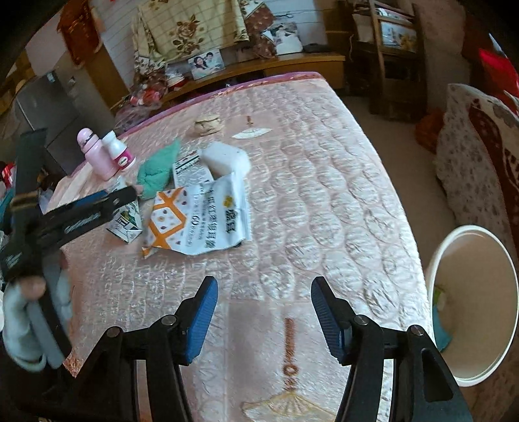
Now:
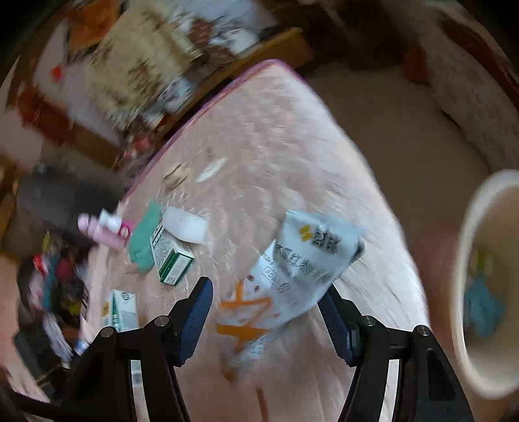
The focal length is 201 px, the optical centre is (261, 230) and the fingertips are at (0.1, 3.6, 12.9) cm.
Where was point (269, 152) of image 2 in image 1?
[318, 139]
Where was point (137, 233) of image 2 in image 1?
[156, 157]
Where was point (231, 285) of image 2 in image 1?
[270, 221]
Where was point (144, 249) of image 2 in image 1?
[161, 173]
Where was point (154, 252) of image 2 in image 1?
[176, 177]
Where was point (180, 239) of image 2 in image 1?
[219, 172]
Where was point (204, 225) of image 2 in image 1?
[247, 168]
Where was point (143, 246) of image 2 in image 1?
[161, 171]
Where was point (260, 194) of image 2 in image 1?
[308, 165]
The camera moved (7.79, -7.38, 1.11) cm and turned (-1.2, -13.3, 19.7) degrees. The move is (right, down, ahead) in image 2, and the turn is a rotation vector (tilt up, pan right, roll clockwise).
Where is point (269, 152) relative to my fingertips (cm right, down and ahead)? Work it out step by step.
In image 1: (318, 139)
Lens distortion: large, but it mostly cancels out here
With the camera's turn undone = (318, 139) rotated by (1.2, 13.3, -19.7) degrees = (333, 103)
Parallax in x = 333 - 269 = 64 px
Pixels from centre = 333 - 261 = 72 px
Depth = (focal length * move right - pixels from centre * move ahead) / parallax = (201 * 7.79 - 72 * 1.11) / 64 = (1565.79 - 79.92) / 64 = 1485.87 / 64 = 23.2 cm
Right of the camera ~ 1.0 cm
Down from the camera ~ -9.7 cm
From the fingertips = (right, down, depth) - fingertips = (1.0, -9.7, 23.2) - (0.1, 3.6, 12.9) = (0.9, -13.3, 10.3) cm
Between the fingers? no
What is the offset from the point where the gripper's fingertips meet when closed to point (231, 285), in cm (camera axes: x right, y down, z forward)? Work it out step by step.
In image 1: (270, 221)
Lens distortion: small
With the camera's turn undone = (270, 221) rotated by (1.2, 13.3, -19.7) degrees = (313, 206)
Parallax in x = 313 - 231 = 82 px
Pixels from centre = 313 - 261 = 52 px
Depth = (focal length * move right - pixels from centre * move ahead) / parallax = (201 * 7.79 - 52 * 1.11) / 82 = (1565.79 - 57.72) / 82 = 1508.07 / 82 = 18.4 cm
Right of the camera = (x - centre x) * depth / focal length = (231 - 261) * 18.4 / 201 = -2.7 cm
Down from the camera = (y - centre y) * depth / focal length = (285 - 230) * 18.4 / 201 = 5.0 cm
From the fingertips = (right, down, depth) - fingertips = (-2.7, 5.0, 18.4) - (0.1, 3.6, 12.9) = (-2.8, 1.4, 5.5) cm
Between the fingers? no
